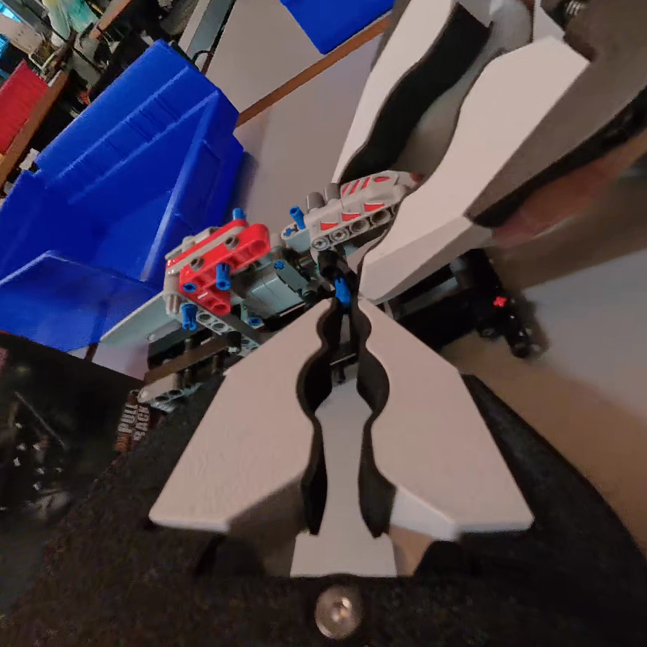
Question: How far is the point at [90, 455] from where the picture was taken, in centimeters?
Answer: 24.3

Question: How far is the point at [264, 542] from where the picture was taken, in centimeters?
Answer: 6.8

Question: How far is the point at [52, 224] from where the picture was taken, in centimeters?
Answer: 49.9

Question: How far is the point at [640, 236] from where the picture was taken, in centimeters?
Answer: 14.6

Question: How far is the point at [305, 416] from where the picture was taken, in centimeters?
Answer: 8.3

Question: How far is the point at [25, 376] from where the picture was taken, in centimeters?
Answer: 22.6

